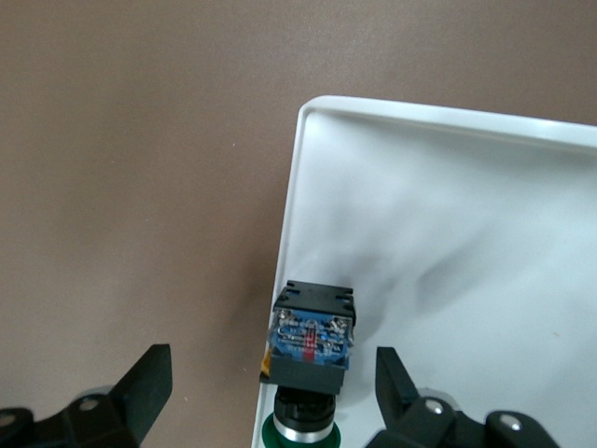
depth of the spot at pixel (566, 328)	20 cm.
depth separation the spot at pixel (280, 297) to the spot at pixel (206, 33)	6 cm.
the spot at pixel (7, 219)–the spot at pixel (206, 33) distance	21 cm.
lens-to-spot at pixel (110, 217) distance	26 cm.
